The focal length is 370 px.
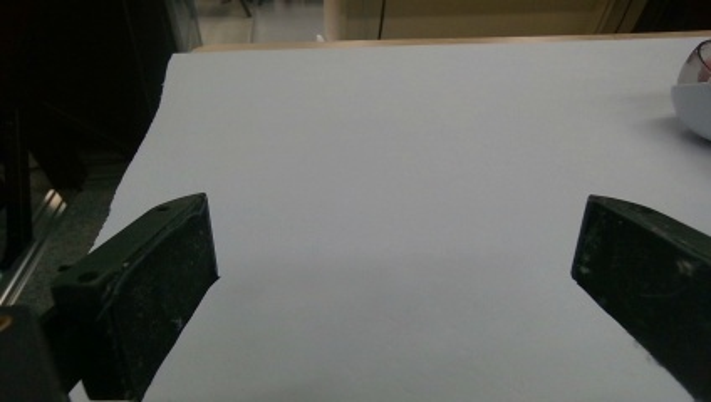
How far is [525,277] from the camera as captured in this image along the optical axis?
0.195 meters

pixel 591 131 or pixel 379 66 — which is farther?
pixel 379 66

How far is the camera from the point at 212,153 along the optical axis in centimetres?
28.0

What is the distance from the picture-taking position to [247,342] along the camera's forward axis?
16.2 centimetres

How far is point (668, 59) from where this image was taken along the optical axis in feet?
1.456

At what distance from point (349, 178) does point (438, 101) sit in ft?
0.492

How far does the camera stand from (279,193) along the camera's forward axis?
245mm

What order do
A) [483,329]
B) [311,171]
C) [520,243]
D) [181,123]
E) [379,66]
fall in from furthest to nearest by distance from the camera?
[379,66], [181,123], [311,171], [520,243], [483,329]

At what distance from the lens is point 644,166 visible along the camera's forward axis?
0.278m

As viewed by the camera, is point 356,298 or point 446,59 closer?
point 356,298

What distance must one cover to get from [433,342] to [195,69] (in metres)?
0.374

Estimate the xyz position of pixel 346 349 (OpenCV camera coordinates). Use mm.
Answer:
(-4, 66, 161)

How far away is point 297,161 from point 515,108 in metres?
0.218

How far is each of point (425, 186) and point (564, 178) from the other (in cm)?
10.5

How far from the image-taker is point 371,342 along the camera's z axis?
164 mm

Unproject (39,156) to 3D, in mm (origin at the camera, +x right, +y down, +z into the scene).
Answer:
(-866, -123, 988)

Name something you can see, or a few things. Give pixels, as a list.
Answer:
- dish [696,101]

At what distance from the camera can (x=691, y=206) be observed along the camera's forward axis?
24.4 cm
